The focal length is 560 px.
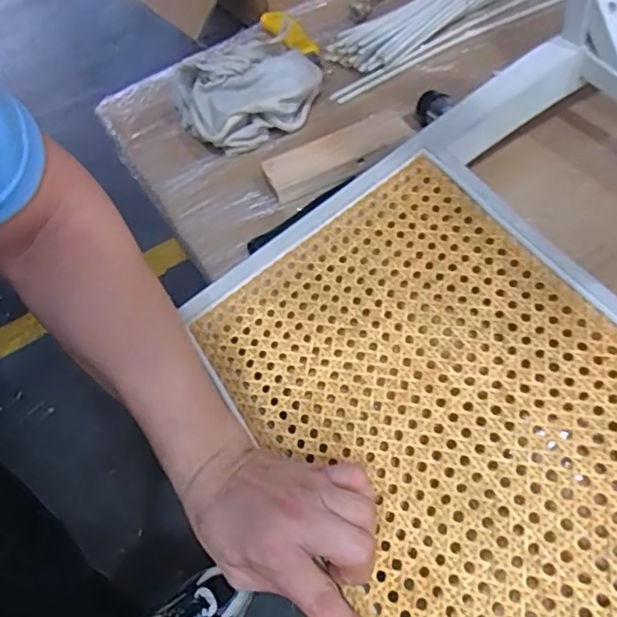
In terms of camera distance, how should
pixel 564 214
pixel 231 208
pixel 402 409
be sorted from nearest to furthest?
pixel 402 409 → pixel 564 214 → pixel 231 208

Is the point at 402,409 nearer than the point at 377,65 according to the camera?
Yes

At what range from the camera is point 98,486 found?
129.5 centimetres

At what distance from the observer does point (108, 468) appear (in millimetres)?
1337

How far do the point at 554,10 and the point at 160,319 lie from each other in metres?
0.664

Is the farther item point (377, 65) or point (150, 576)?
point (150, 576)

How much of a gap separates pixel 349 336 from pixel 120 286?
0.186 meters

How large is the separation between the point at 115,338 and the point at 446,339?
0.251 metres

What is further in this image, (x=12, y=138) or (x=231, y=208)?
(x=231, y=208)

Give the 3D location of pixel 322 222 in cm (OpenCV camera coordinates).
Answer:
(1.3, -8.2, 53.7)

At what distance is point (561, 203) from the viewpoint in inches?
22.40

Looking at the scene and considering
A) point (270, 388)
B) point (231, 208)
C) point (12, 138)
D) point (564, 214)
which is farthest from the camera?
point (231, 208)

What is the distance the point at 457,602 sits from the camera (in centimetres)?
36.1

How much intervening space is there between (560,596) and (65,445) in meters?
1.298

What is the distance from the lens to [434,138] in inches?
21.08

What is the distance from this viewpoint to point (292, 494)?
381mm

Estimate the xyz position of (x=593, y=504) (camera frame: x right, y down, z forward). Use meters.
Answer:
(0.181, 0.124, 0.359)

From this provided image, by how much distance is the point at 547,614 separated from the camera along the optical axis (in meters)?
0.340

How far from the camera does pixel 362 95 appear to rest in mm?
705

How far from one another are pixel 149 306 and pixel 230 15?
748mm

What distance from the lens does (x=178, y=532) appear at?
1.244 m

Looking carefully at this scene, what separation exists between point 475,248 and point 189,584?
93.8cm

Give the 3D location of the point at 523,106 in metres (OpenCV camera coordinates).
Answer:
(0.204, -0.192, 0.532)
